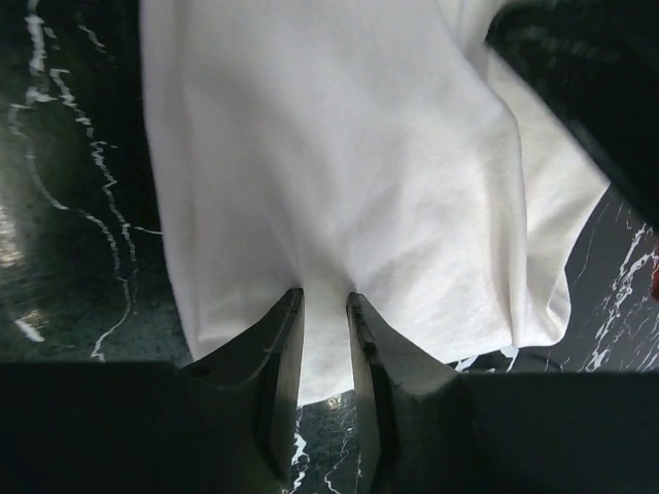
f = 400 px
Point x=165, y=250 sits 0.130 meters from the camera.
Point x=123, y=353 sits 0.140 meters from the camera.
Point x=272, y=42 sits 0.112 meters from the camera.
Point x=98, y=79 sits 0.100 meters from the camera.
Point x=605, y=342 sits 0.371 meters from the camera.
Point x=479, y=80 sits 0.141 meters from the camera.
